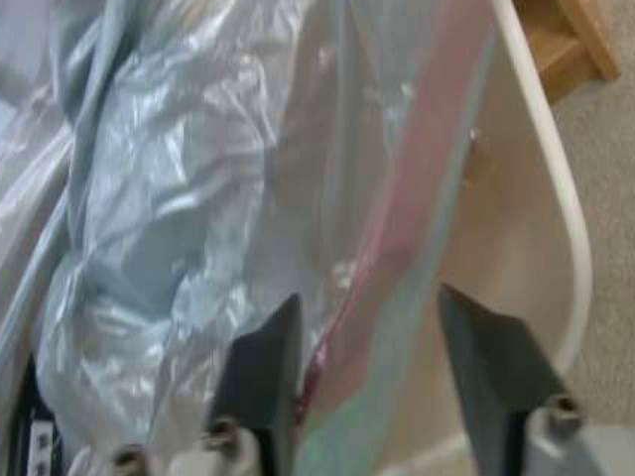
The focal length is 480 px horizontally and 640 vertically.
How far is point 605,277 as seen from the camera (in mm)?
432

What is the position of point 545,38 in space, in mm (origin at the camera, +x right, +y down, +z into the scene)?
(221, -145, 469)

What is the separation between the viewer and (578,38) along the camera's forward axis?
0.441 meters

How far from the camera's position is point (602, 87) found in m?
0.480

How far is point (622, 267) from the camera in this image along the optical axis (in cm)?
42.4

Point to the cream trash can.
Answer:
[502,247]

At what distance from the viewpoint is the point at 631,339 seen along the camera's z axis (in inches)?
15.62

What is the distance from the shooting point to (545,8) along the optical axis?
0.473 metres

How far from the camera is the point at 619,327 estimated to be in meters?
0.407

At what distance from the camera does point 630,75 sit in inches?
18.23

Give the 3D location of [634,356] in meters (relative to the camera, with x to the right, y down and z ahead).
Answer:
(0.267, 0.075, 0.390)
